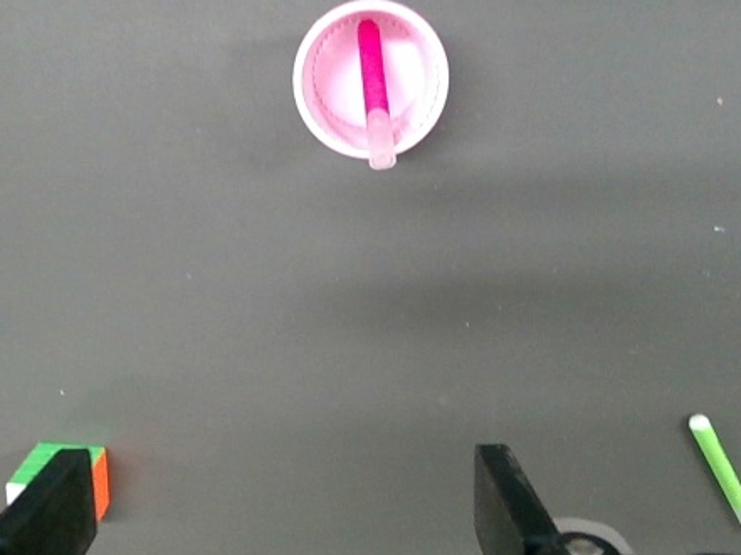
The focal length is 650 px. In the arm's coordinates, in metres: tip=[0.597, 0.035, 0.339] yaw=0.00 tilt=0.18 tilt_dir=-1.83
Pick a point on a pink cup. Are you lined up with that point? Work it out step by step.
Pink cup: at (328, 83)
Going straight down, the gripper lands at: (335, 204)
Error right in the picture: about -0.004 m
Error up in the picture: about 0.090 m
Picture right, in the arm's axes = (cos(yaw), sin(yaw)) = (cos(0.00), sin(0.00)) = (1.000, 0.000)
Picture up, in the arm's axes = (-sin(yaw), cos(yaw)) = (0.000, 1.000)
Move = error right * picture right + error up * picture up = -0.004 * (1.000, 0.000) + 0.090 * (0.000, 1.000) = (-0.004, 0.090) m
New position = tip + move = (0.597, 0.035) + (-0.004, 0.090) = (0.593, 0.125) m
Distance to move = sqrt((-0.004)^2 + 0.090^2) = 0.090 m
Lined up (within 0.02 m)? 0.090 >= 0.02, so no
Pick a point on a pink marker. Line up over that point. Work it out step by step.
Pink marker: at (368, 37)
Going straight down, the gripper lands at: (335, 204)
Error right in the picture: about 0.025 m
Error up in the picture: about 0.120 m
Picture right, in the arm's axes = (cos(yaw), sin(yaw)) = (cos(0.00), sin(0.00)) = (1.000, 0.000)
Picture up, in the arm's axes = (-sin(yaw), cos(yaw)) = (0.000, 1.000)
Move = error right * picture right + error up * picture up = 0.025 * (1.000, 0.000) + 0.120 * (0.000, 1.000) = (0.025, 0.120) m
New position = tip + move = (0.597, 0.035) + (0.025, 0.120) = (0.622, 0.155) m
Distance to move = sqrt(0.025^2 + 0.120^2) = 0.123 m
Lined up to begin with (within 0.02 m)? 0.123 >= 0.02, so no
